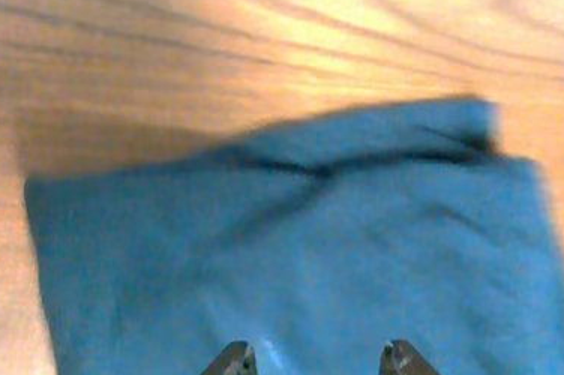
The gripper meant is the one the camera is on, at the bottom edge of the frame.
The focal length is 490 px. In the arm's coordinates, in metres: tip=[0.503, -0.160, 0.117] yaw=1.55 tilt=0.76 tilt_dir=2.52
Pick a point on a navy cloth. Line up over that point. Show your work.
Navy cloth: pixel (348, 234)
Spot straight below the gripper: (176, 309)
Offset right in the picture: about 0.083 m
Offset up in the picture: about 0.034 m
Picture right, in the arm's axes = (cos(yaw), sin(yaw)) = (cos(1.55), sin(1.55)) = (0.021, 1.000)
Picture up, in the arm's axes = (-sin(yaw), cos(yaw)) = (-1.000, 0.021)
Move = offset right * picture right + offset up * picture up = 0.083 * (0.021, 1.000) + 0.034 * (-1.000, 0.021) = (-0.032, 0.084) m
Goal = tip + move = (0.503, -0.160) + (-0.032, 0.084) = (0.471, -0.076) m
Distance to move = sqrt((-0.032)^2 + 0.084^2) = 0.090 m
Lined up before the move (within 0.02 m)? 0.090 >= 0.02, so no
